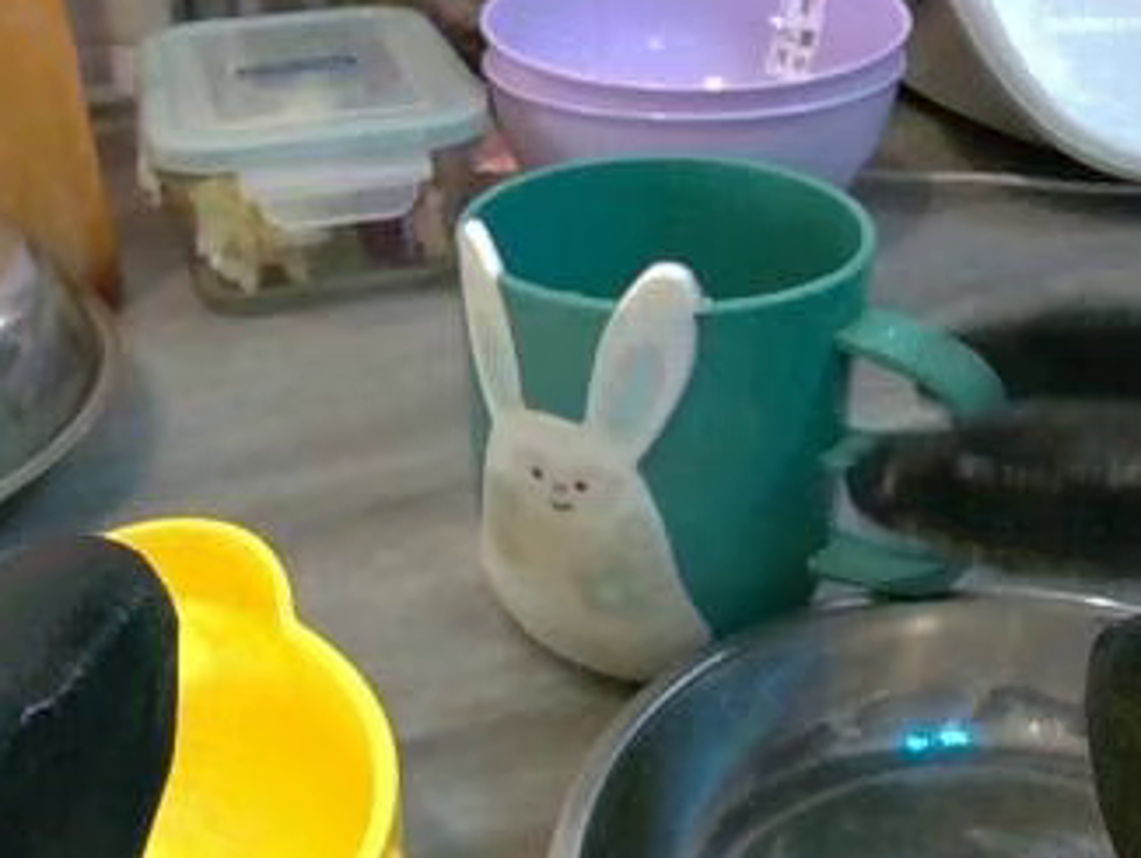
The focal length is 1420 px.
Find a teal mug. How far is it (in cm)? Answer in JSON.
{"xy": [670, 320], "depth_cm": 24.0}
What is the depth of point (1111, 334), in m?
0.24
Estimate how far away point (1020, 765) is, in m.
0.26
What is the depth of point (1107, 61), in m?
0.48
